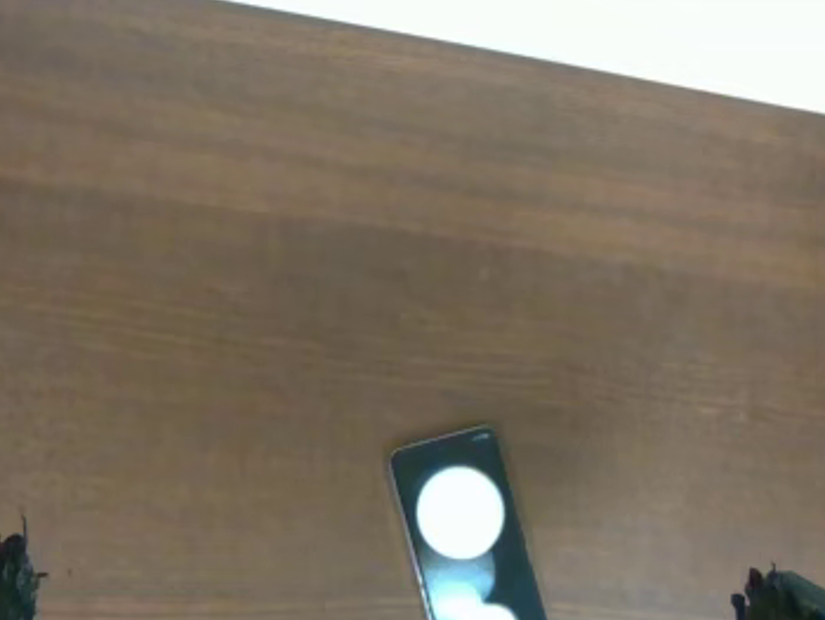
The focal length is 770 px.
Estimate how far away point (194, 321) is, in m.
0.473
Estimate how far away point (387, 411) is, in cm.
48.5
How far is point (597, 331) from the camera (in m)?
0.526
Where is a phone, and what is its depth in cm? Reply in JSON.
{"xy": [482, 597], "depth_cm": 46.8}
